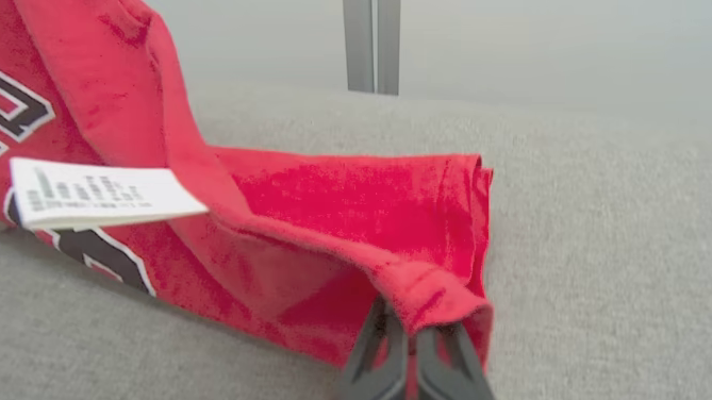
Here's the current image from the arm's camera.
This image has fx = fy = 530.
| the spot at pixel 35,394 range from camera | 0.208 meters. |
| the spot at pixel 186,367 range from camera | 0.213 meters. |
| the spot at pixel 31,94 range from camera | 0.244 meters. |
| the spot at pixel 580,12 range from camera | 0.661 meters. |
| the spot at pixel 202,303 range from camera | 0.229 meters. |
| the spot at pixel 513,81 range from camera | 0.729 meters. |
